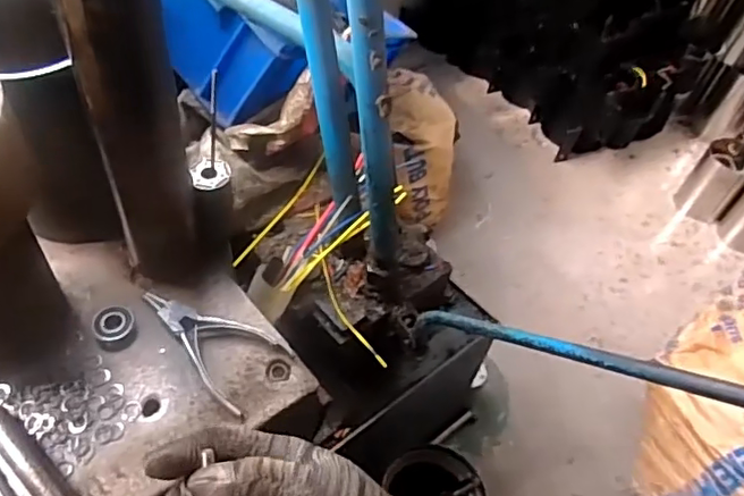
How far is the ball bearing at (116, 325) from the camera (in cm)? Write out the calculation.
Opposite edges: (91, 327), (136, 327)
Physical span parallel to the image plane ≈ 3.8 cm
Span in pixels = 136 - 91 = 45 px
Focal length ≈ 640 px
Distance from the camera = focal length * physical span / span in pixels = 640 * 3.8 / 45 = 54.0 cm
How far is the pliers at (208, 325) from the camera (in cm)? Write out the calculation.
Opposite edges: (142, 294), (294, 357)
Physical span parallel to the image plane ≈ 13.4 cm
Span in pixels = sqrt((294 - 142)^2 + (357 - 294)^2) = 165 px
Distance from the camera = focal length * physical span / span in pixels = 640 * 13.4 / 165 = 52.0 cm
